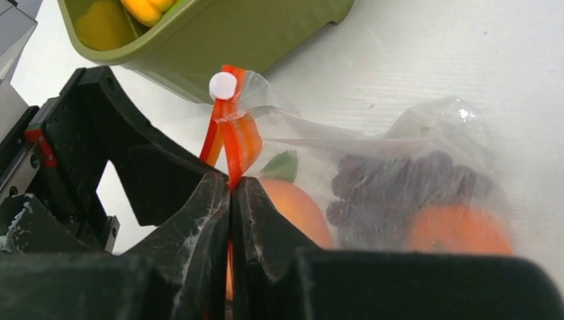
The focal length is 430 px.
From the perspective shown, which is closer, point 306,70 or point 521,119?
point 521,119

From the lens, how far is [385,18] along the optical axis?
432mm

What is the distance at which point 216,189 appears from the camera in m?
0.13

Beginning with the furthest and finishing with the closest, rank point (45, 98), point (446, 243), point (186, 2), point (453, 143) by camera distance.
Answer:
point (45, 98), point (453, 143), point (446, 243), point (186, 2)

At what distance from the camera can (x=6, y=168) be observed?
0.522ft

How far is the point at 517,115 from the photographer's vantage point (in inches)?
14.29

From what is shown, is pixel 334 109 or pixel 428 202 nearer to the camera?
pixel 428 202

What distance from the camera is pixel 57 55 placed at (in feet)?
2.11

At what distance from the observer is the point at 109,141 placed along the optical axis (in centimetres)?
21.5

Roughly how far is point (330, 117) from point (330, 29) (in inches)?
3.95

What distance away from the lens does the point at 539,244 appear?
33.5 cm

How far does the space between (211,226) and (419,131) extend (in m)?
0.32

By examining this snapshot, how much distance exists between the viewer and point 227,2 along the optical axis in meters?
0.33

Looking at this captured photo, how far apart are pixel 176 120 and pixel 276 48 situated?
162mm

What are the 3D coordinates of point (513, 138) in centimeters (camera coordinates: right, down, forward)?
(18.4, -1.8, 36.0)

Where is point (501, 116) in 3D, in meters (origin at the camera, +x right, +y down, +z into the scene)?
(0.179, -0.037, 0.367)

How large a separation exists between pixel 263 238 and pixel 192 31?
0.28 m

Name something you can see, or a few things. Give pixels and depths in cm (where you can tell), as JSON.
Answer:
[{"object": "zipper strip", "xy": [231, 134]}, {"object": "orange fruit", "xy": [455, 231], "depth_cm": 34.5}]
